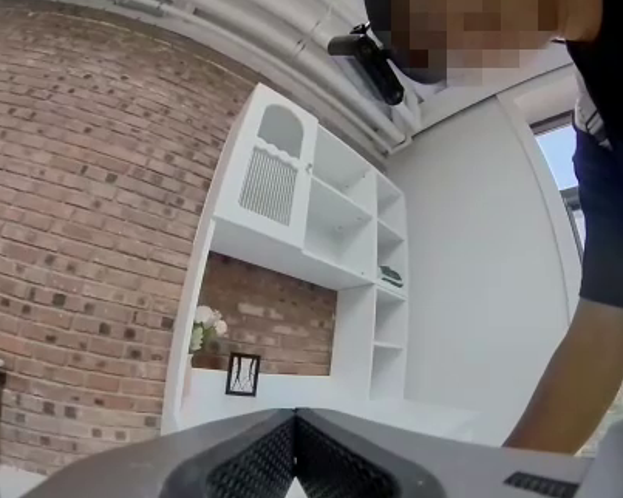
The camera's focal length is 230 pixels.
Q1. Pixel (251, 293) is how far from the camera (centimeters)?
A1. 98.1

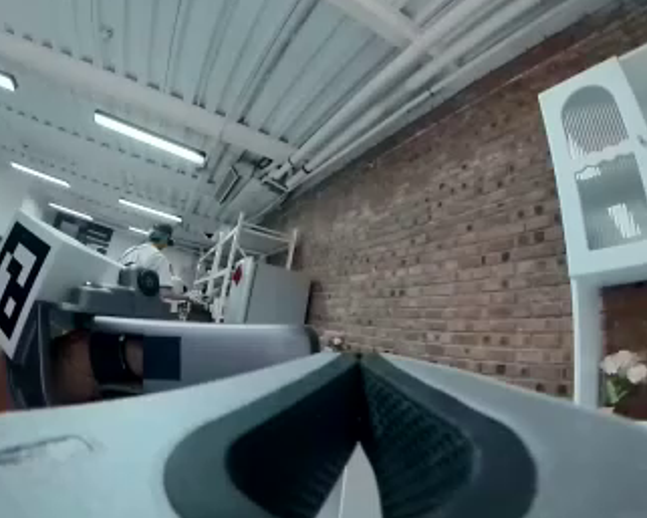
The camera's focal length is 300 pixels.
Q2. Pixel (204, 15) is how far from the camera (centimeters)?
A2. 181.5

